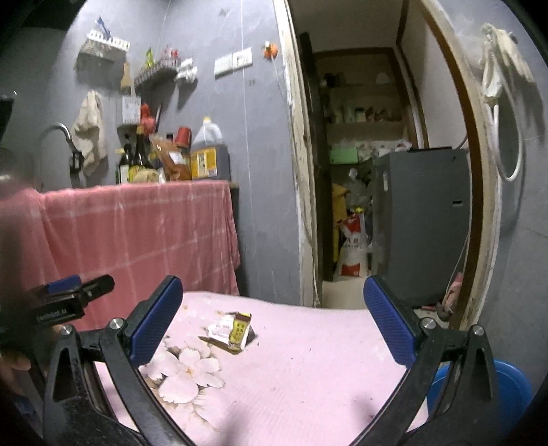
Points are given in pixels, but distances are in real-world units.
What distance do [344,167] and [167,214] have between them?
1484 millimetres

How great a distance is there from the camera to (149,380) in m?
0.16

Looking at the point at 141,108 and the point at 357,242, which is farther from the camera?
the point at 357,242

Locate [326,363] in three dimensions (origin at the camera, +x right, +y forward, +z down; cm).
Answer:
(6.8, 20.3, 17.4)

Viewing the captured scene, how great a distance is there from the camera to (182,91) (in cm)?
78.2

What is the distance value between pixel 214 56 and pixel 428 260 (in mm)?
1404

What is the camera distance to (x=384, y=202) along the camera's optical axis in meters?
1.01

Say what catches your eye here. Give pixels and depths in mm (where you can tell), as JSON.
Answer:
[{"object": "blue basin", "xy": [506, 387]}, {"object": "grey cabinet", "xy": [421, 223], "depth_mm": 836}, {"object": "doorway", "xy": [370, 171]}, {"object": "wrapper", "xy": [230, 330], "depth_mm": 259}, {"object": "cloth", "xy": [308, 360], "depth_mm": 216}]

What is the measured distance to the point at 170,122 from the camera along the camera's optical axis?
829mm

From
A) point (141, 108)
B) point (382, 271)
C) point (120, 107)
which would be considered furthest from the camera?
point (382, 271)

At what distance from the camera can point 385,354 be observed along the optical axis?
0.19m

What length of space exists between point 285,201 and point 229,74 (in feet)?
1.82

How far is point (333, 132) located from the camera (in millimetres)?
1763

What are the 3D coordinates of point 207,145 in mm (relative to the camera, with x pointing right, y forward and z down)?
(-215, 676, -251)

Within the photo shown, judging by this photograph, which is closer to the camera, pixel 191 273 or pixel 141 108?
pixel 191 273

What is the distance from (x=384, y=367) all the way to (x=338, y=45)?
2365mm

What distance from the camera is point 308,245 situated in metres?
0.70

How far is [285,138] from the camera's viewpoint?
0.66m
